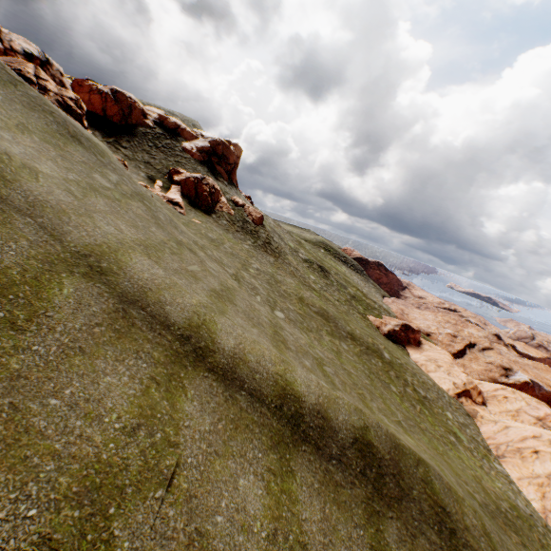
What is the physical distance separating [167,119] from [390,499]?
43.5m

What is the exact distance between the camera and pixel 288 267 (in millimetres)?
37041

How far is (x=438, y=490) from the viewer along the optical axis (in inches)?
430

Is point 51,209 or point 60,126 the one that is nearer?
point 51,209

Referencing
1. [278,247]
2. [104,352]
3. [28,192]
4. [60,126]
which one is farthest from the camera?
[278,247]

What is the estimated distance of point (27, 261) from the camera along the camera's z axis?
19.5 ft

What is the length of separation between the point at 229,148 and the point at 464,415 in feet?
143

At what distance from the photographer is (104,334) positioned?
246 inches

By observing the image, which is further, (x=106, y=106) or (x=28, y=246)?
(x=106, y=106)

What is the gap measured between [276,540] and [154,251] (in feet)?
30.0

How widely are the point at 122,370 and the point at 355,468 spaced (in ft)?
23.4

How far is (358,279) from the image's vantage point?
2902 inches

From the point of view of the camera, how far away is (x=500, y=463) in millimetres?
26374

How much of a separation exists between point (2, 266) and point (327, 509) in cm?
856

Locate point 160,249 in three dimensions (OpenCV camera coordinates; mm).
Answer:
(-4608, -1055, 12054)

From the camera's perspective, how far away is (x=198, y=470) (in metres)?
5.57

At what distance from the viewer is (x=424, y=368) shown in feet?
132

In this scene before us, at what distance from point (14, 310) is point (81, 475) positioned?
2943 millimetres

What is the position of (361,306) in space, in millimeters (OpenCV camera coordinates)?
(13947, 4946, 49697)

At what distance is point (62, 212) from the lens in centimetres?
811

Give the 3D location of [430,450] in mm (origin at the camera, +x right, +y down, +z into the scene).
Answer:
(8852, 9963, 17804)

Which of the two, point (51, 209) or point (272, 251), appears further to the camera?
point (272, 251)

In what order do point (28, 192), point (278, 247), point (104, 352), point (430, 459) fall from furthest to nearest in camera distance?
point (278, 247)
point (430, 459)
point (28, 192)
point (104, 352)
